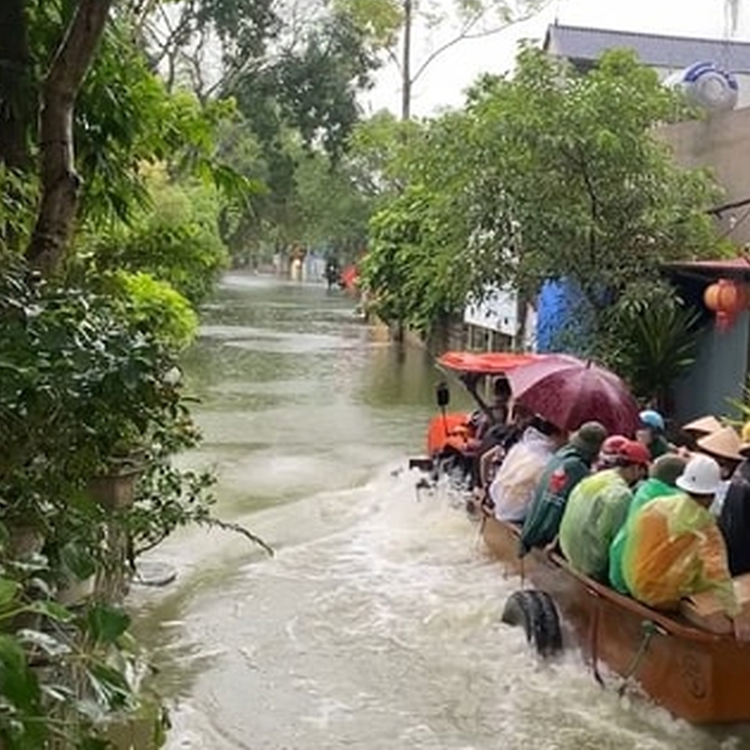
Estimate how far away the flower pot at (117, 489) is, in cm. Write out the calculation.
Edges: (88, 486), (137, 486)
Actual size ≈ 22.8 cm
Size in pixels = 137 - 88 = 49 px
Focal length ≈ 1250 px
Depth = focal length * actual size / size in pixels = 1250 * 22.8 / 49 = 581.6 cm
